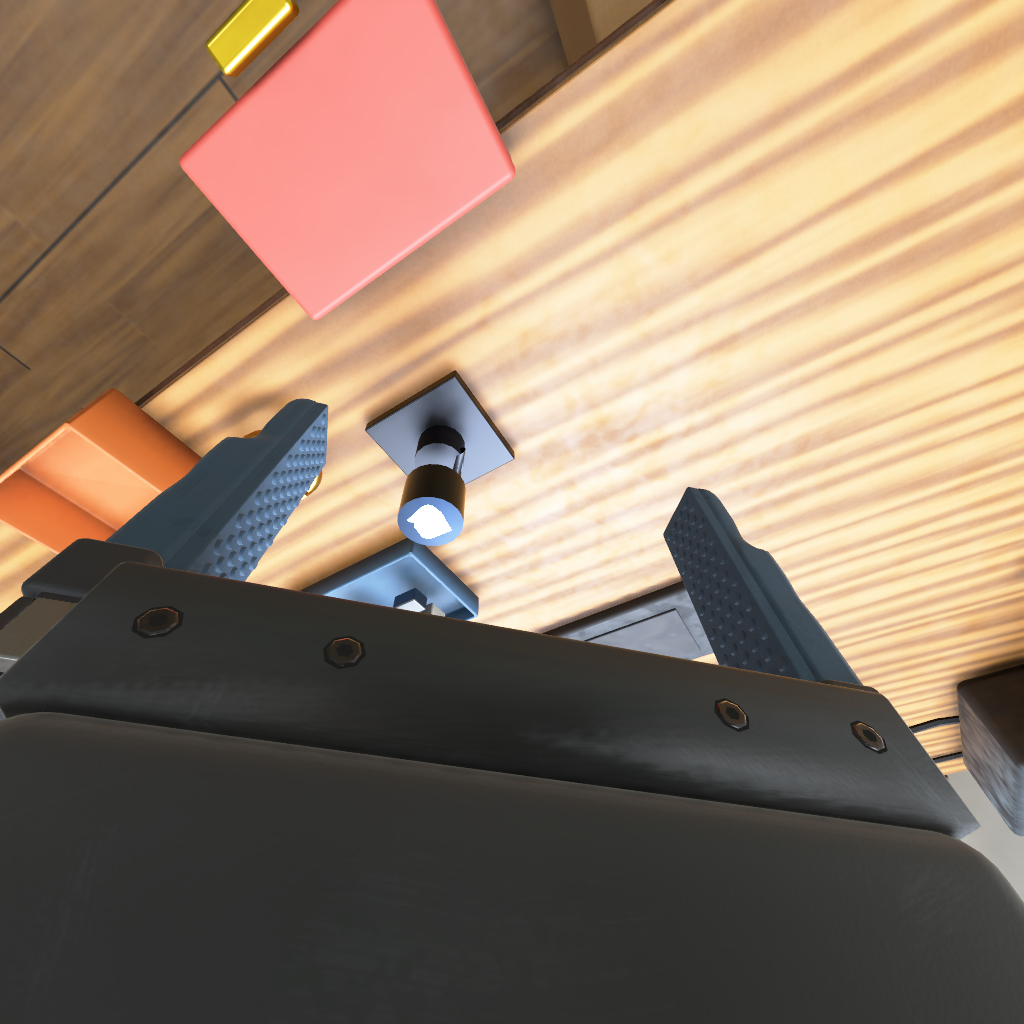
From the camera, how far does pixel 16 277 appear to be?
3.698ft

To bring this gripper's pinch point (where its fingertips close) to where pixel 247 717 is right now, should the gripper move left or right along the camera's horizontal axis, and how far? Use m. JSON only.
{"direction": "left", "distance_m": 0.026}

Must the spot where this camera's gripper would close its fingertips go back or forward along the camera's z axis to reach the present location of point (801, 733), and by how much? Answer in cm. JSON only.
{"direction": "back", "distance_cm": 8.8}

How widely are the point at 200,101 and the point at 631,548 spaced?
1.168 metres

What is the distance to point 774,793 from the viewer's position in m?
0.056

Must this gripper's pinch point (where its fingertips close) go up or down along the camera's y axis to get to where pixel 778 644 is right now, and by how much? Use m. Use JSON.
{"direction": "down", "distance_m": 0.039}

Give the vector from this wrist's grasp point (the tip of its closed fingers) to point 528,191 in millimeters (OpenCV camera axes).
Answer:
(14, -254, 251)

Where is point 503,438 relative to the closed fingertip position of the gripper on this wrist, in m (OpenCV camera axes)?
(-0.009, -0.071, 0.398)

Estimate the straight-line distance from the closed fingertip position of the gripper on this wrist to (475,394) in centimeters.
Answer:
38.8

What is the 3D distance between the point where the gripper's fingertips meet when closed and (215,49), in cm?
34.7

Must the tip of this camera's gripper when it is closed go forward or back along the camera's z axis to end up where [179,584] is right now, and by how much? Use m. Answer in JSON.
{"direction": "back", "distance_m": 0.092}

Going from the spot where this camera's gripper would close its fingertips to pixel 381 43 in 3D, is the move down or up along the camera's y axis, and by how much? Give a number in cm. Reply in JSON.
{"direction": "up", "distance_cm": 27.6}

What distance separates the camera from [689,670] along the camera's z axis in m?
0.069

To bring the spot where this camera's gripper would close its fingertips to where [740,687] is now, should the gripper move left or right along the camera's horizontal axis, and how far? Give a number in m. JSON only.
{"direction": "right", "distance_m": 0.033}

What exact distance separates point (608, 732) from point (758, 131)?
1.620 ft

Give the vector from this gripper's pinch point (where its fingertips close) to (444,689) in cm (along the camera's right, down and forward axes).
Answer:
(-0.7, 3.3, -9.5)

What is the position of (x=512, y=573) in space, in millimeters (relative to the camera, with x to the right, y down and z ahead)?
(1, 89, 706)

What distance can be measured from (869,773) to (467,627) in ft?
0.179

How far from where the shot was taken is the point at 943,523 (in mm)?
666

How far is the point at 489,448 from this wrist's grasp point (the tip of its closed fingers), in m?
0.400
